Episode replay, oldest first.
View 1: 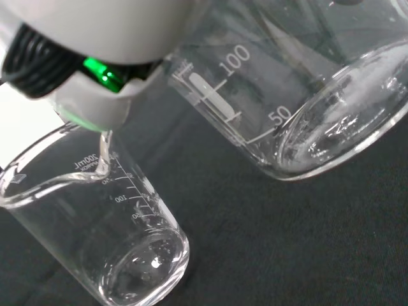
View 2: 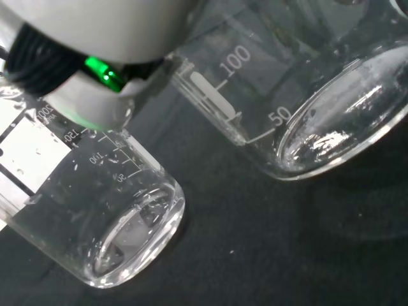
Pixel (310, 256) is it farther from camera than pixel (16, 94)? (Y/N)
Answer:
N
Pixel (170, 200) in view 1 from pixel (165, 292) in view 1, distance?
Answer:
around 85 mm
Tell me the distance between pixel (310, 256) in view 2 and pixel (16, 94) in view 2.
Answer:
around 112 mm
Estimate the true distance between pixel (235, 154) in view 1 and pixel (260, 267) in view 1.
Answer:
around 114 mm
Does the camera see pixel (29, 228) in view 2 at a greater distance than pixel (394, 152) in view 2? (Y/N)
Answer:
Y
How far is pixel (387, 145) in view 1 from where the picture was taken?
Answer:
around 239 mm
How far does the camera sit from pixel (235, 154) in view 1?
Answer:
around 304 mm
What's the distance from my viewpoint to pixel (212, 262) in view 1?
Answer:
around 225 mm
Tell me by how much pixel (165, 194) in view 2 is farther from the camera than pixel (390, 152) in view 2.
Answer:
around 59 mm
